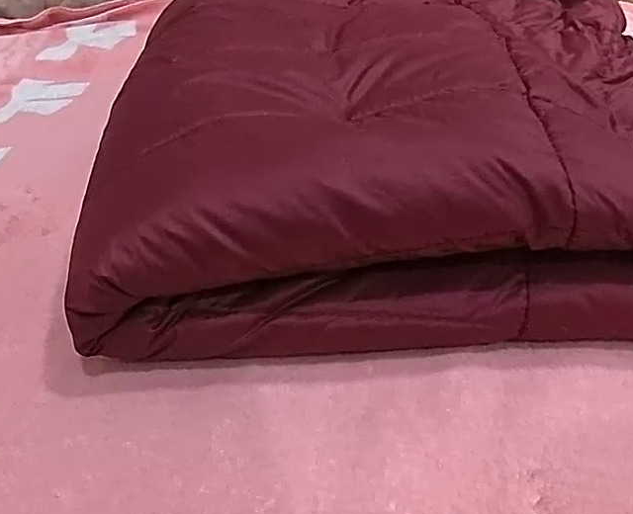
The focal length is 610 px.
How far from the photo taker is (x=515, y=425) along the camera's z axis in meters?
0.171

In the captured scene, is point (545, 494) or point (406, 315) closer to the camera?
point (545, 494)

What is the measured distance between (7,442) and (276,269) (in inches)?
4.01

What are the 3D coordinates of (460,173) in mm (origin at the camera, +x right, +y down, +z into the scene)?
(42, -25, 172)

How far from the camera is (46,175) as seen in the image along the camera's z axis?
35.8 centimetres

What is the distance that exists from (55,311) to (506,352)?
0.173 metres

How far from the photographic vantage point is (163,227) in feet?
0.566

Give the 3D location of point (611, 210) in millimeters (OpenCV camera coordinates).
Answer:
(92, -18, 172)

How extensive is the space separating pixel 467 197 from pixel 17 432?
0.515 ft

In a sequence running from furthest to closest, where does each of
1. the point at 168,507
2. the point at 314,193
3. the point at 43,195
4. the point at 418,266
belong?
the point at 43,195 > the point at 418,266 > the point at 314,193 > the point at 168,507

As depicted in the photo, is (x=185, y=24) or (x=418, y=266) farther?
(x=185, y=24)

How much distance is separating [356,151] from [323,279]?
0.042 metres

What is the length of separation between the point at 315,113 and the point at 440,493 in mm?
125

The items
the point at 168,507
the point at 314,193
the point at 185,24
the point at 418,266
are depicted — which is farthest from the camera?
the point at 185,24

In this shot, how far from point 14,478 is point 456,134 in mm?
170

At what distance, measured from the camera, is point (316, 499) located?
150mm

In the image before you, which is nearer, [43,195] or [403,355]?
[403,355]

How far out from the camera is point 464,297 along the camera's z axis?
7.51 inches

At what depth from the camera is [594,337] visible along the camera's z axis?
198 mm

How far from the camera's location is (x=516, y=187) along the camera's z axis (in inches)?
6.78

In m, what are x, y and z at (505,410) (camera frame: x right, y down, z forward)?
(0.060, 0.045, 0.176)

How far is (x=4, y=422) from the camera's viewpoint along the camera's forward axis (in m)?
0.175

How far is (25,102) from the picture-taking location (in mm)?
503
